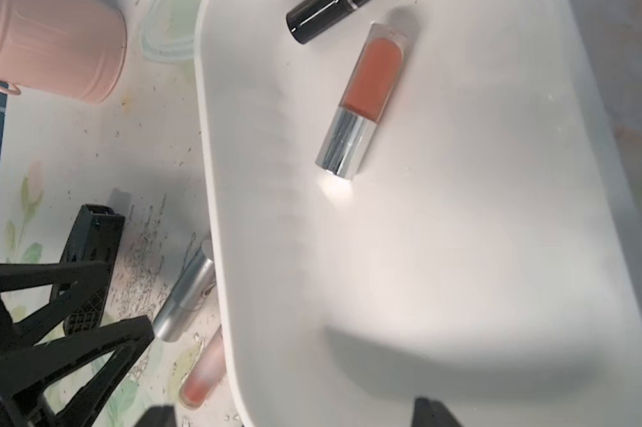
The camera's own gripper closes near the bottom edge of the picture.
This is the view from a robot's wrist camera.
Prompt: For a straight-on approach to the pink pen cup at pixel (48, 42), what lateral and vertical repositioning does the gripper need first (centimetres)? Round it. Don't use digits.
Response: Twenty centimetres to the left and two centimetres up

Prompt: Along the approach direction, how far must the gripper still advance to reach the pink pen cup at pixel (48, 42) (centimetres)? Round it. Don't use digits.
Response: Thirty centimetres

